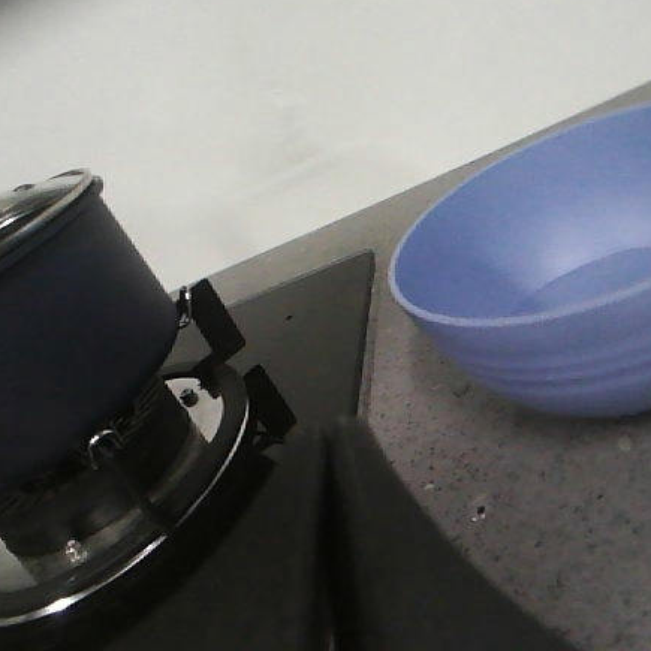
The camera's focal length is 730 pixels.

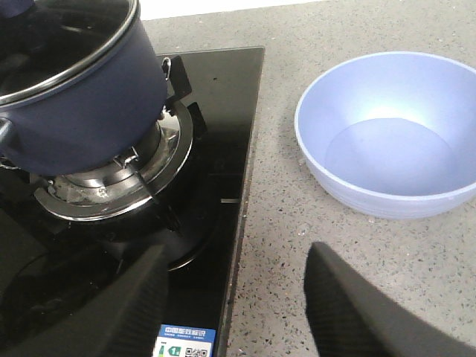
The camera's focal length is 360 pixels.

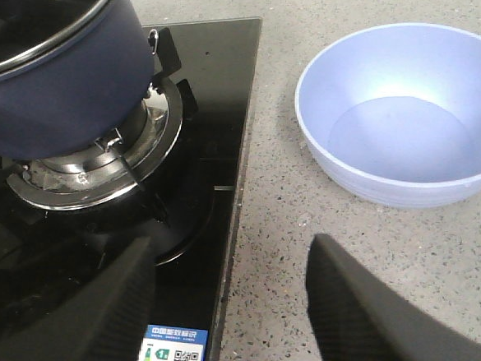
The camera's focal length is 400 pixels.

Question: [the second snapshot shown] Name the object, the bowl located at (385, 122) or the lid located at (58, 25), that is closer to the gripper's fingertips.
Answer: The lid

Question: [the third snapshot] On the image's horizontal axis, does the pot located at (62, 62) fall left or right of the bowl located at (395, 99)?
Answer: Left

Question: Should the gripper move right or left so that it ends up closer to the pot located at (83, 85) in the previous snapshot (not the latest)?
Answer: Left

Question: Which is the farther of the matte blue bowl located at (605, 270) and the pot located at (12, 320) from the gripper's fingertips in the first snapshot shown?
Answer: The matte blue bowl

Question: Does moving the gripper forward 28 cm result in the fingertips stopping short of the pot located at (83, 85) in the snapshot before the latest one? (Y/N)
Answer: N

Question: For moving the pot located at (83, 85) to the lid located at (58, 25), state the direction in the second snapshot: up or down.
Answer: Up

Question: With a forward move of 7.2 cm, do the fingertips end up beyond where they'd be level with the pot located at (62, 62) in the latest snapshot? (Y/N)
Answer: N

